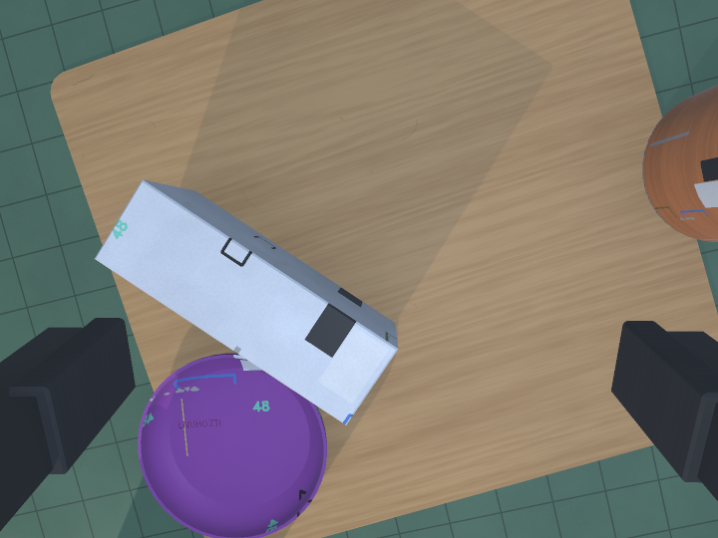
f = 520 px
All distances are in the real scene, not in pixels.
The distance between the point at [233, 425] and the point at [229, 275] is 10.5 centimeters.
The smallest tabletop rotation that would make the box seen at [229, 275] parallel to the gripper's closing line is 33 degrees.
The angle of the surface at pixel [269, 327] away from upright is 90 degrees.
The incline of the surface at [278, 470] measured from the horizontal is 0 degrees.
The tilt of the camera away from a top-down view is 5 degrees.
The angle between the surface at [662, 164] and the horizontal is 90 degrees.
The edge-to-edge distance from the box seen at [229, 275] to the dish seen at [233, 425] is 1.0 centimeters.
